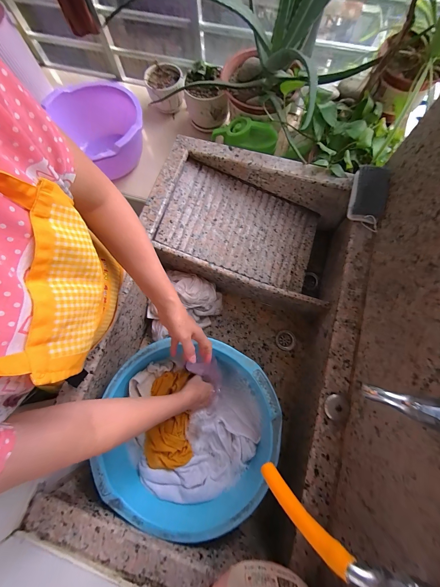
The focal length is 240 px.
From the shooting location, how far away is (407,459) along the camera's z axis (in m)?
0.297

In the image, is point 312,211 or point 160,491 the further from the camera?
point 312,211

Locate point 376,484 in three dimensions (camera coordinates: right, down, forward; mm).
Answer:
(217, 265, 335)

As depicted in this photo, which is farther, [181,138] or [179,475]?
[181,138]

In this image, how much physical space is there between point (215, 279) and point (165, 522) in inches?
20.96

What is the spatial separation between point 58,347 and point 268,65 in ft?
2.878

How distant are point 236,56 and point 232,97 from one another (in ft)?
0.498

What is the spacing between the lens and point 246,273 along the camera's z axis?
24.87 inches

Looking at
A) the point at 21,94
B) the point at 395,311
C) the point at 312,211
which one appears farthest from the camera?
the point at 312,211

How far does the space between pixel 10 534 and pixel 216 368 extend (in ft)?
1.476

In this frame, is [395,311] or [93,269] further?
[395,311]

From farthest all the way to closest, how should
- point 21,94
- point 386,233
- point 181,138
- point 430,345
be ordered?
point 181,138, point 386,233, point 430,345, point 21,94

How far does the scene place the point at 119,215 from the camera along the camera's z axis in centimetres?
36.3

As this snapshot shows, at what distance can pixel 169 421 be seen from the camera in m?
0.549

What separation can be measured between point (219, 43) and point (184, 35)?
0.127 metres

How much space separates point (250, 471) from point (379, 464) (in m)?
0.304

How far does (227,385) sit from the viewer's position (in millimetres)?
595

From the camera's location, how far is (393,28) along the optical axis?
64.8 cm

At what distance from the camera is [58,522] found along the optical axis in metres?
0.423

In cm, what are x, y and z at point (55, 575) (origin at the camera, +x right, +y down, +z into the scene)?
(-25.1, 43.1, 36.9)

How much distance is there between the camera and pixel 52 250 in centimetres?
23.1

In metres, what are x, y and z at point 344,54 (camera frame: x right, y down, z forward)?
(0.380, -0.728, 0.735)

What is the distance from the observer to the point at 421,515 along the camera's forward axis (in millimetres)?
258
